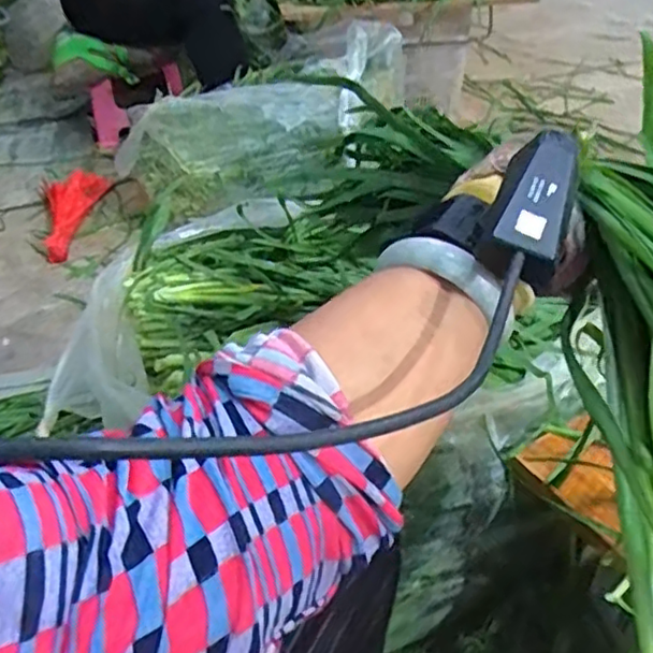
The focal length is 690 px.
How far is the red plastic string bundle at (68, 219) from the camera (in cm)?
147.1
